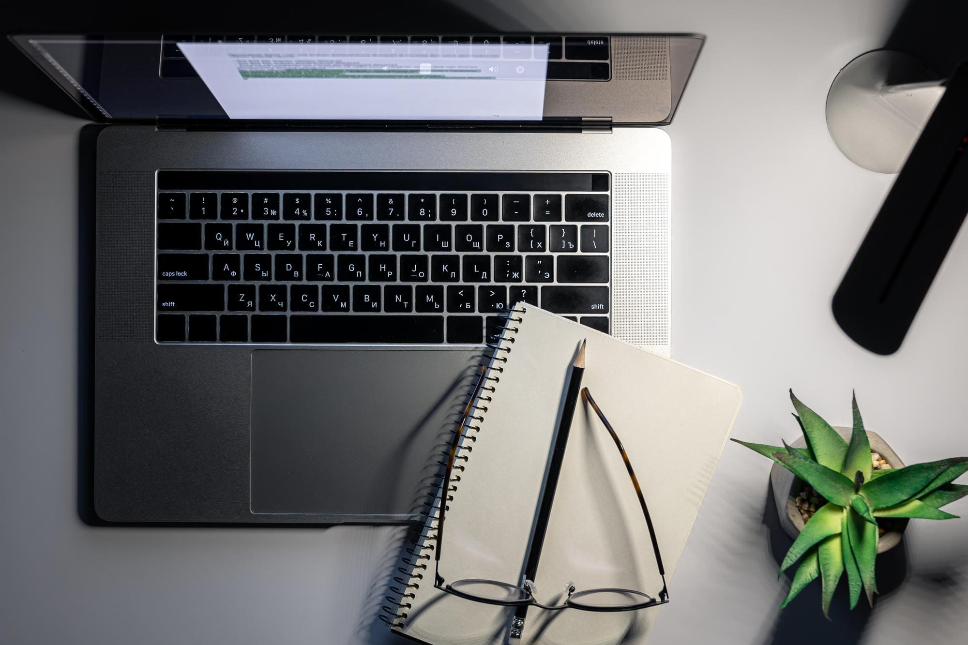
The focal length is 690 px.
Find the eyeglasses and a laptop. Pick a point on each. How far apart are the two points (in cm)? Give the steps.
Eyeglasses: at (526, 587), depth ≈ 38.5 cm
Laptop: at (345, 247), depth ≈ 40.9 cm
Offset in the image plane ≈ 22.1 cm
Depth offset = 40.9 − 38.5 = 2.4 cm
Total distance = √(offset in the image plane² + depth offset²) = √(22.1² + 2.4²) = 22.2 cm
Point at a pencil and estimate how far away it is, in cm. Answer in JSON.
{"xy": [552, 479], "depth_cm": 38.9}
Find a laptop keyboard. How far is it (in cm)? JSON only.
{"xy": [375, 256], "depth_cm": 40.9}
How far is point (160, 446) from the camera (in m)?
0.41
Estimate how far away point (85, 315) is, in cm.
42.2
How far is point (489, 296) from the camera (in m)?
0.41
